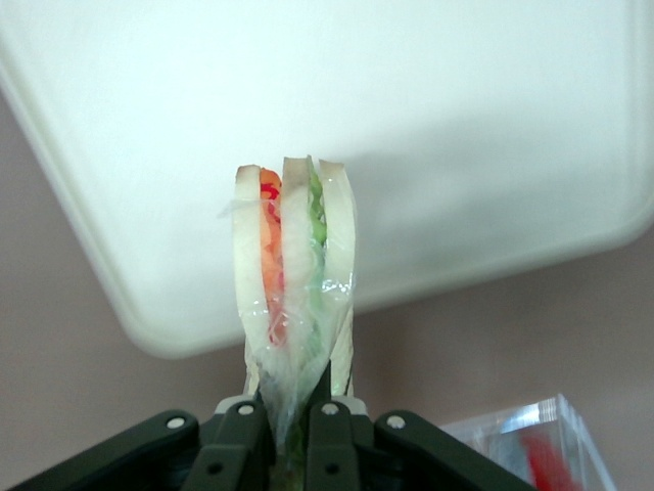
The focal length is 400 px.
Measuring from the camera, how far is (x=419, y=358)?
31.5cm

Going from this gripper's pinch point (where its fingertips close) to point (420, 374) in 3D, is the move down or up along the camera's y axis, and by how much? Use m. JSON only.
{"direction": "down", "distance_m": 0.048}

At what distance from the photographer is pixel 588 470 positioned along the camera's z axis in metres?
0.299

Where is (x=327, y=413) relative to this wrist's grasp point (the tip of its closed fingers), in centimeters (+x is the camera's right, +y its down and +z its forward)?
(1.1, -0.5, -4.9)

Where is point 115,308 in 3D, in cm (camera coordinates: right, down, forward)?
(-15.9, 4.3, 29.3)

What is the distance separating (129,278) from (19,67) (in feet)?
0.471

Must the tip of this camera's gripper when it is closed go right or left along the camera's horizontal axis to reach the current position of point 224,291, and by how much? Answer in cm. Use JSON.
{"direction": "left", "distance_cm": 6.4}

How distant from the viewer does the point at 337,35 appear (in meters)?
0.235

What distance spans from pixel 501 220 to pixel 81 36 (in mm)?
289

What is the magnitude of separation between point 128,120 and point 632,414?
455mm

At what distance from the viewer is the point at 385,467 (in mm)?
106

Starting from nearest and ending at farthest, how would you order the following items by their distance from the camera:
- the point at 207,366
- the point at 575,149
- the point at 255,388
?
the point at 255,388
the point at 575,149
the point at 207,366

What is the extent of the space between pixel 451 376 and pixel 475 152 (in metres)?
0.178

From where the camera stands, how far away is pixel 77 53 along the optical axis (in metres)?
0.235

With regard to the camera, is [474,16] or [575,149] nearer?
[474,16]

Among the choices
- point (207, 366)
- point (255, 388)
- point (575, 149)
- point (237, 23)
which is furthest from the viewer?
point (207, 366)

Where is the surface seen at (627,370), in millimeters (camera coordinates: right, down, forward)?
(245, 98, 323)

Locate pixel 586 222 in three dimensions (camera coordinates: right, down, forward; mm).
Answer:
(181, -20, 279)

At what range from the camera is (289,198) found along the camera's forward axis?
0.494 feet

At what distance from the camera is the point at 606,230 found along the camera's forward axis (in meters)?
0.281

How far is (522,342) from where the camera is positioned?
0.312 meters

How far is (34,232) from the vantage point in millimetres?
273

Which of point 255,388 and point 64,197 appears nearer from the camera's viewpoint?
point 255,388

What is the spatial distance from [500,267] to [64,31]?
12.53 inches

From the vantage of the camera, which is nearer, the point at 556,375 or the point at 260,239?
the point at 260,239

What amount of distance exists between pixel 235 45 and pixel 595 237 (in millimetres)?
276

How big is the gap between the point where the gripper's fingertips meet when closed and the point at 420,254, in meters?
0.150
